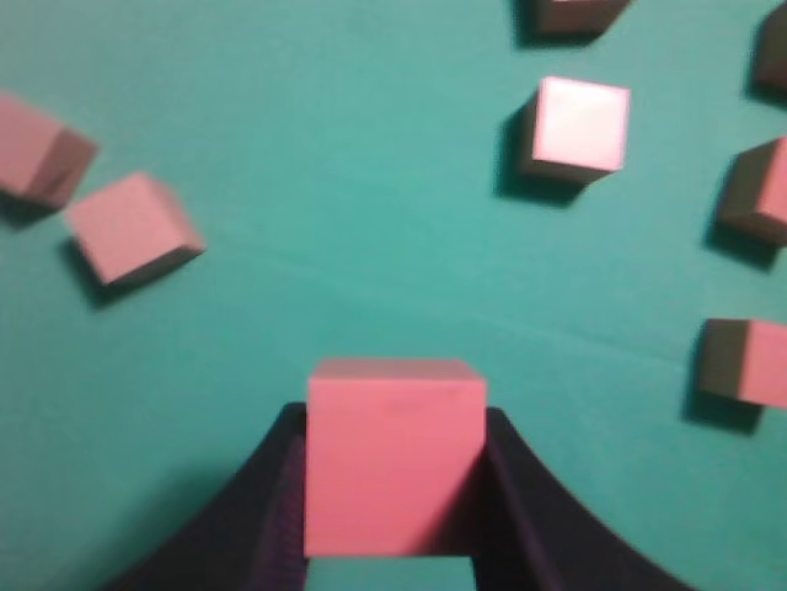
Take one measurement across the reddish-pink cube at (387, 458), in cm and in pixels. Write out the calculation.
Real size ~ 2.9 cm
Edges: (305, 458), (480, 458)
Apparent size = 480 - 305 = 175 px
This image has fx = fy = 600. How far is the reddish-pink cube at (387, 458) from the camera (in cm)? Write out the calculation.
Distance = focal length * real size / apparent size = 600 * 2.9 / 175 = 9.9 cm
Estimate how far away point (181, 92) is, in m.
0.23
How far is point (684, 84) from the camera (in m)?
0.25
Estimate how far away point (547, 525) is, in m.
0.08
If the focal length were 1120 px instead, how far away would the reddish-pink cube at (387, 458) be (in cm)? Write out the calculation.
Distance = focal length * real size / apparent size = 1120 * 2.9 / 175 = 18.6 cm
